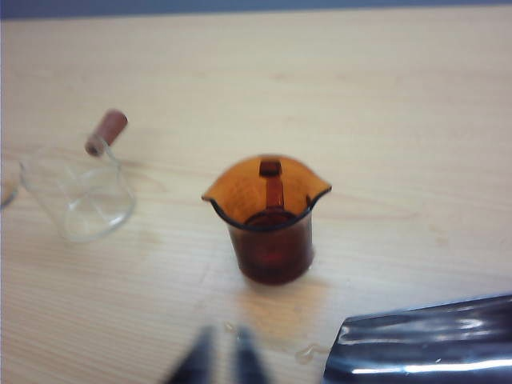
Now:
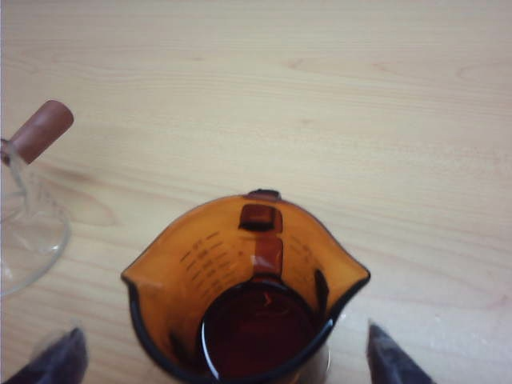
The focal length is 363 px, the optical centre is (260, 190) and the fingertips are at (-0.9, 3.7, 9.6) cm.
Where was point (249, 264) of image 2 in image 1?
[263, 199]
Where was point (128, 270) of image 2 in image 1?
[208, 194]
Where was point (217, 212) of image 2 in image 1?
[247, 165]
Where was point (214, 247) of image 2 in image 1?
[245, 187]
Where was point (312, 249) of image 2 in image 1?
[301, 180]
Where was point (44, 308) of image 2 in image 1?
[130, 242]
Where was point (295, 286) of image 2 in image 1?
[291, 209]
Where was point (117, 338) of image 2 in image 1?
[184, 252]
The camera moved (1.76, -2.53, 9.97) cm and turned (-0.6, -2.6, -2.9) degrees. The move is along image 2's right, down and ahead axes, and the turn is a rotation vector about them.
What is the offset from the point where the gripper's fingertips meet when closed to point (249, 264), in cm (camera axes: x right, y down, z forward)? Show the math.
Same point in image 1: (263, 199)
Lens distortion: small
With the camera's turn undone = (263, 199) rotated by (0.6, 2.6, 2.9) degrees = (279, 196)
Disparity in y = 196 − 264 = -68 px
Pixels from centre = 196 − 190 = 6 px
Depth = (focal length × move down − pixels from centre × move ahead) ÷ disparity = (363 × (-2.53) − 6 × 9.97) ÷ (-68) = (-918.39 − 59.82) ÷ (-68) = -978.21 ÷ (-68) = 14.4 cm
Right of the camera = (x − centre x) × depth ÷ focal length = (249 − 260) × 14.4 ÷ 363 = -0.4 cm
Down from the camera = (y − centre y) × depth ÷ focal length = (264 − 190) × 14.4 ÷ 363 = 2.9 cm
From the fingertips = (right, down, depth) − fingertips = (-0.4, 2.9, 14.4) − (-0.9, 3.7, 9.6) = (0.5, -0.8, 4.8) cm
Between the fingers? no
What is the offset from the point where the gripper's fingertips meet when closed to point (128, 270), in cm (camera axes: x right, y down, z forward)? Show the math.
Same point in image 1: (208, 194)
Lens distortion: small
With the camera's turn undone = (208, 194) rotated by (0.6, 2.6, 2.9) degrees = (225, 188)
Disparity in x = 225 − 128 = 97 px
Pixels from centre = 225 − 260 = -35 px
Depth = (focal length × move right − pixels from centre × move ahead) ÷ disparity = (363 × 1.76 − (-35) × 9.97) ÷ 97 = (638.88 − (-348.95)) ÷ 97 = 987.83 ÷ 97 = 10.2 cm
Right of the camera = (x − centre x) × depth ÷ focal length = (128 − 260) × 10.2 ÷ 363 = -3.7 cm
Down from the camera = (y − centre y) × depth ÷ focal length = (270 − 190) × 10.2 ÷ 363 = 2.2 cm
From the fingertips = (right, down, depth) − fingertips = (-3.7, 2.2, 10.2) − (-0.9, 3.7, 9.6) = (-2.8, -1.5, 0.6) cm
Between the fingers? maybe
